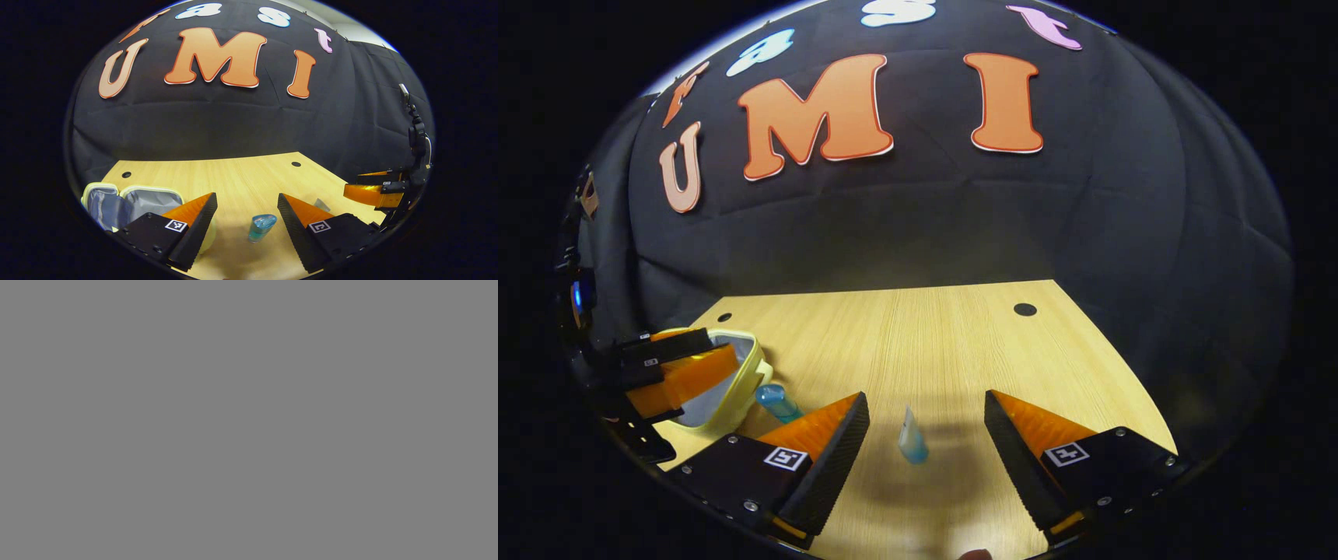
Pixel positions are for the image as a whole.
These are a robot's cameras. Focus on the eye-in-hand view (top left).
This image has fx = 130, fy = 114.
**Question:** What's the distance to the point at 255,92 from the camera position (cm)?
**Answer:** 48.0 cm

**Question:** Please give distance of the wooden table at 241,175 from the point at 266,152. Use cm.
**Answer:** 23.8 cm

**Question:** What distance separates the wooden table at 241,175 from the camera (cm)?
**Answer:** 50.3 cm

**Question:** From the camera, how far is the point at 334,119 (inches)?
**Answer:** 27.9 in

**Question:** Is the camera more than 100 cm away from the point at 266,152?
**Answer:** no

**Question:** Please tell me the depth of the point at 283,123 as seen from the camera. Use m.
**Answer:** 0.619 m

